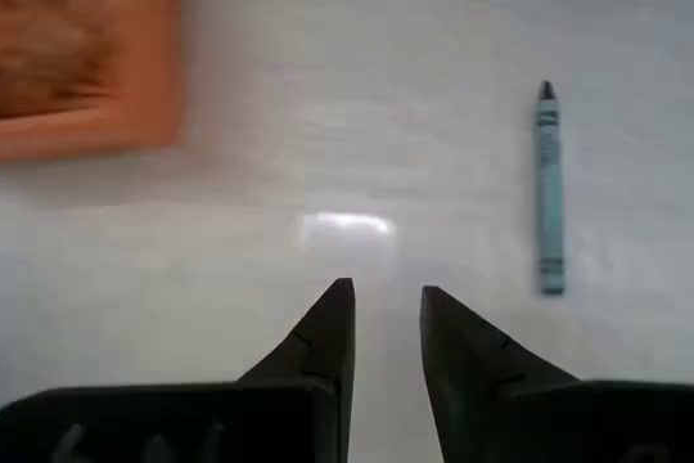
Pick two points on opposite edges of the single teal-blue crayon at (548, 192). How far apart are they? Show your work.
Physical size ≈ 9.8 cm
Endpoints: (546, 81), (551, 296)
Size in the image = √((551 - 546)² + (296 - 81)²) = 215 px
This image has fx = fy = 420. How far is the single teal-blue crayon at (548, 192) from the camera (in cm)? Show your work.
Depth = focal length × physical size / size in the image = 420 × 9.8 / 215 = 19.1 cm
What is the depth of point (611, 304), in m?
0.174
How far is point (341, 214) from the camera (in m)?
0.200
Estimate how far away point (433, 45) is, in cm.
20.6
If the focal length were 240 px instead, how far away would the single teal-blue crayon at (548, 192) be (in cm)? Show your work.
Depth = focal length × physical size / size in the image = 240 × 9.8 / 215 = 10.9 cm
